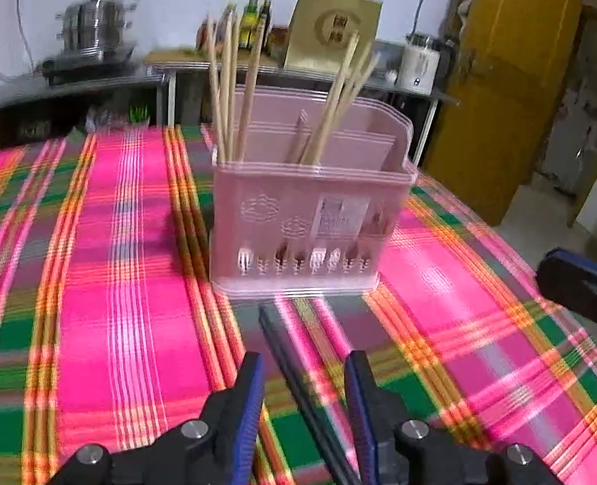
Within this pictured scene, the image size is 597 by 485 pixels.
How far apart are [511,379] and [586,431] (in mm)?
100

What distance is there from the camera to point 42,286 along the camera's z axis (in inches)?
9.47

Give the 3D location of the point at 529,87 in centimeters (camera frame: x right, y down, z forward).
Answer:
(119.0, -83.9, 142.7)

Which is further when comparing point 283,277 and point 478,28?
point 478,28

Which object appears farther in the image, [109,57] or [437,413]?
[109,57]

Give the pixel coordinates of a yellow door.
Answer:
[514,48]

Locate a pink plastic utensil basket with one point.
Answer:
(307,226)

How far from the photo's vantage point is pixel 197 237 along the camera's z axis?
1.080ft

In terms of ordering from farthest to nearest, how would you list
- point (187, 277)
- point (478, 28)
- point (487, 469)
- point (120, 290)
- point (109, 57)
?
1. point (478, 28)
2. point (109, 57)
3. point (187, 277)
4. point (120, 290)
5. point (487, 469)

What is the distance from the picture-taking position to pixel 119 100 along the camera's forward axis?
1.02m

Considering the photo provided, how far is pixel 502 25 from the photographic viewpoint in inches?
46.14

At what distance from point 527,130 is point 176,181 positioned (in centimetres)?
197.2

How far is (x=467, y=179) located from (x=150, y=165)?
5.458 ft

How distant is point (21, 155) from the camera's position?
42.5 centimetres

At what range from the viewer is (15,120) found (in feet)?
3.09

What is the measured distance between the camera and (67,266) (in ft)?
0.87

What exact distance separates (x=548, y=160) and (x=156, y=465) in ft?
13.23

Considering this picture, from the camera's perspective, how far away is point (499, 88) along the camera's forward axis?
4.561 ft

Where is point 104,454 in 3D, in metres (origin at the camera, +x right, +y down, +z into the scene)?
(-0.045, 0.047, 0.061)
